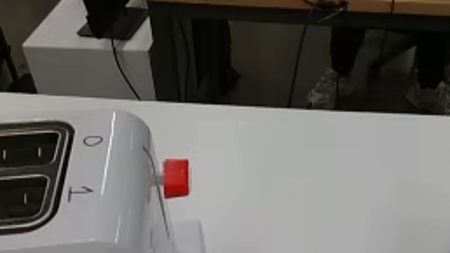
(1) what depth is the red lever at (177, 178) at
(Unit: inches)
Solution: ~15.7 inches
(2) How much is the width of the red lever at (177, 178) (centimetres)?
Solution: ~2.0 centimetres
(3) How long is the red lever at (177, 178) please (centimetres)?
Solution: ~3.1 centimetres
